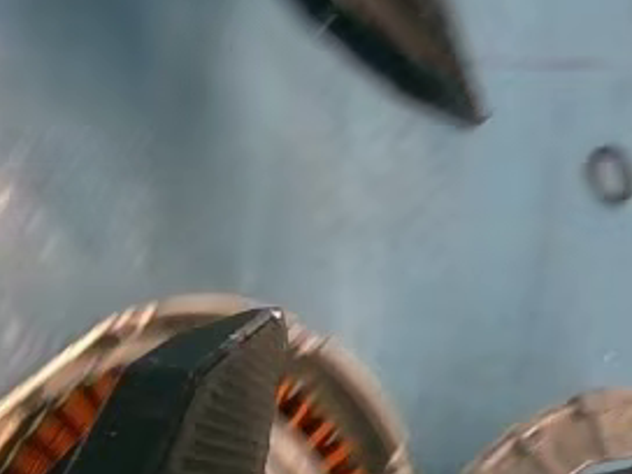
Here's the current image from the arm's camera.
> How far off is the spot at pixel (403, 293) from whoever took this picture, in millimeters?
235 mm.
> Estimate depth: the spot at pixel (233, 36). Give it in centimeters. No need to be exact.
23 cm.
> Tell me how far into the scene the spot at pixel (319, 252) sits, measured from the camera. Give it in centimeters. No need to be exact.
23 cm.
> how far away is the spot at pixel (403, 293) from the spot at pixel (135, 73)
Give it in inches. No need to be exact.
3 in.
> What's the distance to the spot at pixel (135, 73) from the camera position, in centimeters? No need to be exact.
22 cm.
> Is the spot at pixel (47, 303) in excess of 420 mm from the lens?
No.
